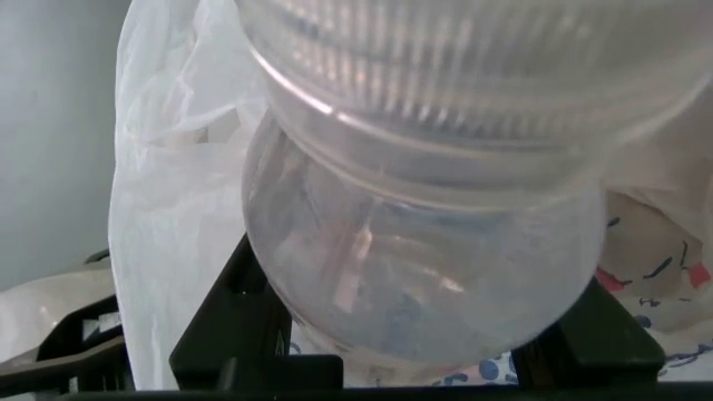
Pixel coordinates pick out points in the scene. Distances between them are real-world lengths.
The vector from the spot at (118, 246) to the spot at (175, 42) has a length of 4.3 in.
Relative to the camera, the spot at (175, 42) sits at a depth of 7.1 in.
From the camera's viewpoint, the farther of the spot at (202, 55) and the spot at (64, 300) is the spot at (64, 300).
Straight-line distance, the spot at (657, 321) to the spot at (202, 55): 10.1 in.
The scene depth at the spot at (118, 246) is 5.2 in.
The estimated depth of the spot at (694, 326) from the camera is 6.3 in.
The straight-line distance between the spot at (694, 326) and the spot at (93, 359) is 29.4 in.
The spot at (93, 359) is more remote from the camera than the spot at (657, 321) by 16.3 in.
